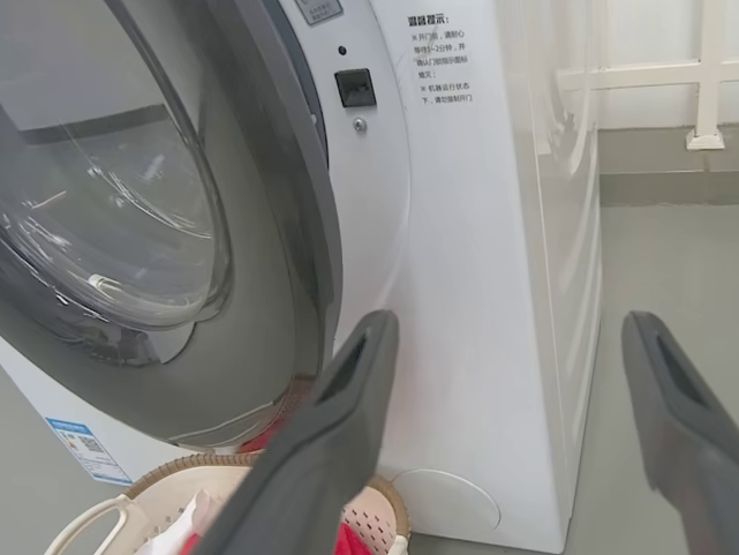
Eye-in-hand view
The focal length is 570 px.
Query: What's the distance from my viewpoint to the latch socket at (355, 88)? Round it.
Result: The camera is 37 centimetres from the latch socket at (355, 88).
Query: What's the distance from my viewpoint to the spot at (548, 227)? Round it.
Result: The camera is 42 centimetres from the spot at (548, 227).
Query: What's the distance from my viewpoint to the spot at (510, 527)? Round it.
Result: The camera is 53 centimetres from the spot at (510, 527).
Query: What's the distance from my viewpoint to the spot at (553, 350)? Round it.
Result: The camera is 46 centimetres from the spot at (553, 350).
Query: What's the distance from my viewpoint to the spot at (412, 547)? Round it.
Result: The camera is 61 centimetres from the spot at (412, 547).
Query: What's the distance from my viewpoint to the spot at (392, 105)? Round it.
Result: The camera is 36 centimetres from the spot at (392, 105).
